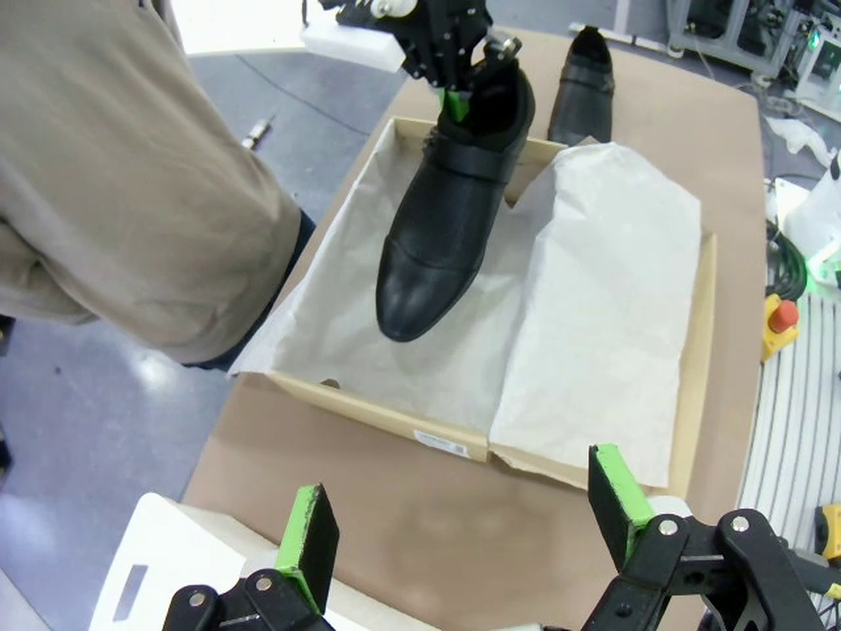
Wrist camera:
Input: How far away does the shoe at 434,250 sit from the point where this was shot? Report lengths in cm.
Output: 37.5 cm
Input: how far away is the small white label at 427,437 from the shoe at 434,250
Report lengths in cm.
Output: 16.3 cm
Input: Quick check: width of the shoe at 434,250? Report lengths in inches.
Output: 3.0 in
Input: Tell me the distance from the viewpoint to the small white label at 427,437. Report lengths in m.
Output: 0.413 m
